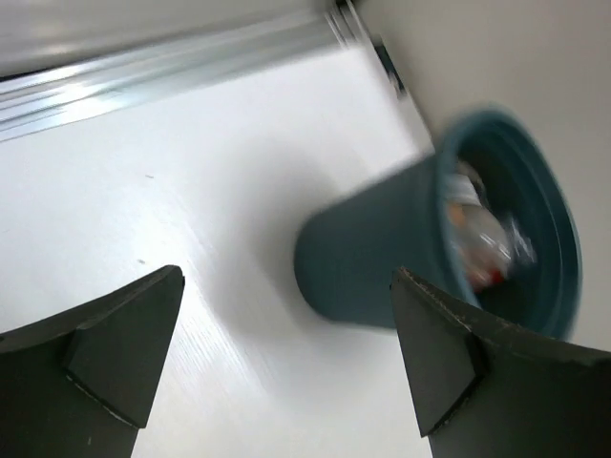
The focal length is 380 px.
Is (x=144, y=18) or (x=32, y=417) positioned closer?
(x=32, y=417)

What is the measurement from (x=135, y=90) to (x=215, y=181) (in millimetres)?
131

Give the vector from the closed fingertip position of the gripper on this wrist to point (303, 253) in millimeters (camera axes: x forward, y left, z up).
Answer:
(310, -11, -9)

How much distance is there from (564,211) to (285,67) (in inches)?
15.52

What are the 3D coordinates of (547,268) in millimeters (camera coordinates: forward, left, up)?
(394, -265, -38)

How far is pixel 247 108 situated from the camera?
484 millimetres

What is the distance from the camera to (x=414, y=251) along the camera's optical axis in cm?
29.3

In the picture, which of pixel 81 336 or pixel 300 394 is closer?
pixel 81 336

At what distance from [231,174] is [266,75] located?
161 millimetres

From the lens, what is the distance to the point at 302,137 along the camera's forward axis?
52.5 cm

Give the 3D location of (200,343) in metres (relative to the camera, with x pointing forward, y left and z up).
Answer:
(0.393, 0.102, -0.117)

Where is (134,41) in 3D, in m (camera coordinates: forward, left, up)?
(0.420, 0.186, 0.216)

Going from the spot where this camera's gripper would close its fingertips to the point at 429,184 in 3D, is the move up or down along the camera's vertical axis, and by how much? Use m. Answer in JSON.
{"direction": "up", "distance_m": 0.053}

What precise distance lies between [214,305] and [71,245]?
0.151 metres

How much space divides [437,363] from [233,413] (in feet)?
1.165

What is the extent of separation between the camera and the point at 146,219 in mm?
387

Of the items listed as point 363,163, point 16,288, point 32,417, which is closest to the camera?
point 32,417

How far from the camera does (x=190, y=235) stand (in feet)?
1.343

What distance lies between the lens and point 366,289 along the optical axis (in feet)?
1.191

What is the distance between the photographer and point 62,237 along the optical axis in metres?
0.342

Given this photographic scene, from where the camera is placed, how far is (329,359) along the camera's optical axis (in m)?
0.479

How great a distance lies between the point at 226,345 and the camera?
1.339ft

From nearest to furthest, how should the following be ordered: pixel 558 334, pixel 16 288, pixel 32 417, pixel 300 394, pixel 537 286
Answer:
pixel 32 417 < pixel 16 288 < pixel 558 334 < pixel 537 286 < pixel 300 394

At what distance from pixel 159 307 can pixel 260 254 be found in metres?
0.325

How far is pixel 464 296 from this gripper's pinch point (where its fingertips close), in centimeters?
16.7

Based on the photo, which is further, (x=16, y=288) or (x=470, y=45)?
(x=470, y=45)

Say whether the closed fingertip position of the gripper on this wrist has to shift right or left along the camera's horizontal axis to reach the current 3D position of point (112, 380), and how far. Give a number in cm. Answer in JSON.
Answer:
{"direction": "left", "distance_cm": 4.3}
